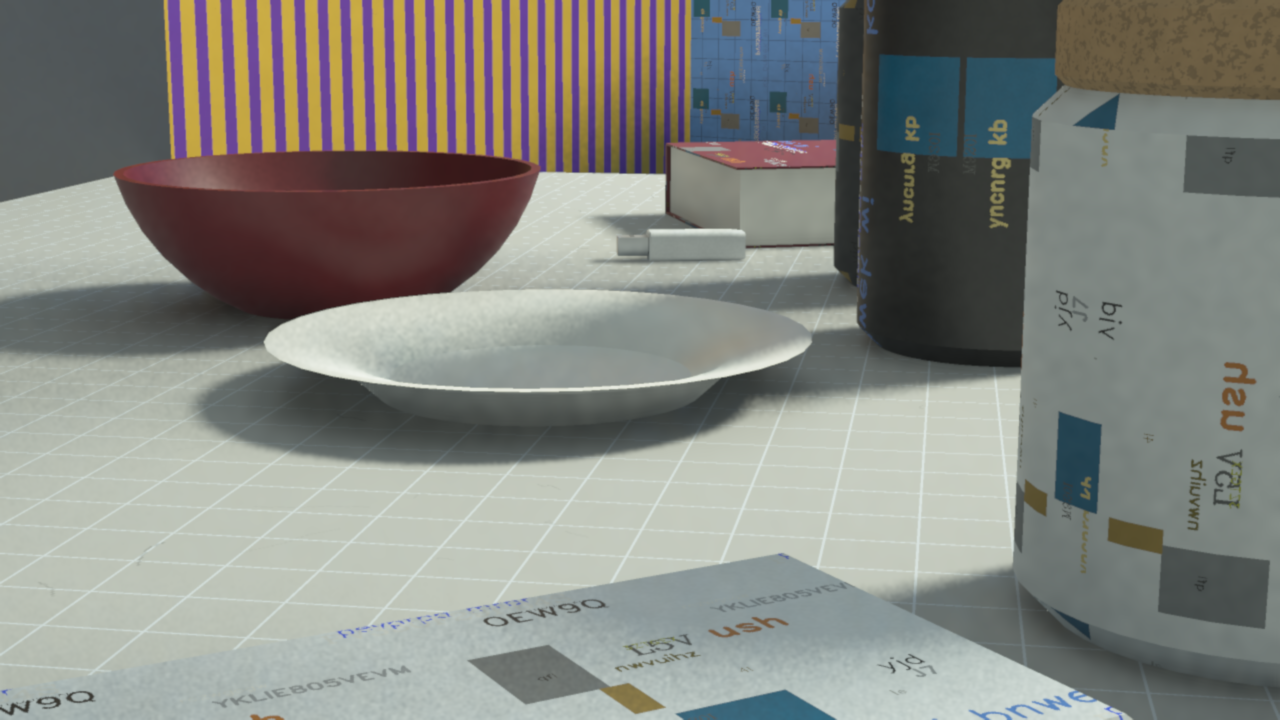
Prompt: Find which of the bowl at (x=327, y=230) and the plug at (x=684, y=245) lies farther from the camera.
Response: the plug

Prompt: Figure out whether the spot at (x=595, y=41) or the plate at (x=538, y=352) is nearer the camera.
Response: the plate at (x=538, y=352)

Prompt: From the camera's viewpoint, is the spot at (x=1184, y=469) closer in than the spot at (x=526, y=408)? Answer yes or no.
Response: yes

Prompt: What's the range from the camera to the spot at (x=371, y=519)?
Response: 37.1 cm

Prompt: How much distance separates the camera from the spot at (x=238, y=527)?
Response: 36.5 cm

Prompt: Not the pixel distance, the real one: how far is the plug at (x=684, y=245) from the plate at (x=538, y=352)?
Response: 20.5 cm

